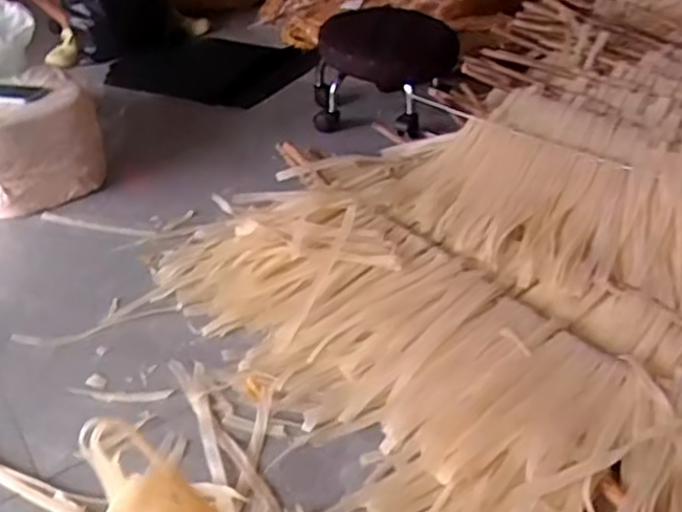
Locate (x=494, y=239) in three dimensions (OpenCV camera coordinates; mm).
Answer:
(247, -27, 1129)

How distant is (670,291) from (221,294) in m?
0.67

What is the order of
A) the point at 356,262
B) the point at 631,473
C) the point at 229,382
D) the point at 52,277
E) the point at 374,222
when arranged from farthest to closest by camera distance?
the point at 52,277 > the point at 374,222 > the point at 356,262 > the point at 229,382 > the point at 631,473

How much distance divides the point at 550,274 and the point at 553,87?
470 mm

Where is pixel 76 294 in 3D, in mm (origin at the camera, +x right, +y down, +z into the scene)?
(-469, 67, 1237)

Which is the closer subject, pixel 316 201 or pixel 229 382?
pixel 229 382

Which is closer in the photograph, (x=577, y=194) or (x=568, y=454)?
(x=568, y=454)

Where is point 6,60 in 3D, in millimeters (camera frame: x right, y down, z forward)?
(-719, -420, 1465)

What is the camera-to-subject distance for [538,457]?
0.83m

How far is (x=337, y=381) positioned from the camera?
3.249 feet

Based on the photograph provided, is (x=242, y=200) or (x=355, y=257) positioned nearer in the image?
(x=355, y=257)

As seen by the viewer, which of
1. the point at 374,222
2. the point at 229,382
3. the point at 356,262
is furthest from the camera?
the point at 374,222

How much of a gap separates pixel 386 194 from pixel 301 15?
1.28m

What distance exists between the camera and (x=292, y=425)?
94.4cm

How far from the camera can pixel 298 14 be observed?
7.694 feet

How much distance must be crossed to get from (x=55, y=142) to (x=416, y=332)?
86.4cm

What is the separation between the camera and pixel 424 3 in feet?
6.23

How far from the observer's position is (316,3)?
2.35m

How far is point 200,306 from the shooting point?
3.769 ft

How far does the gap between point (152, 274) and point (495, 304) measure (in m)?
0.60

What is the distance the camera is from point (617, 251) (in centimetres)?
103.4

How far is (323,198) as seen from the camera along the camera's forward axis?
1.27m

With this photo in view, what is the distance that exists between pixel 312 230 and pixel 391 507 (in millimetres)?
522
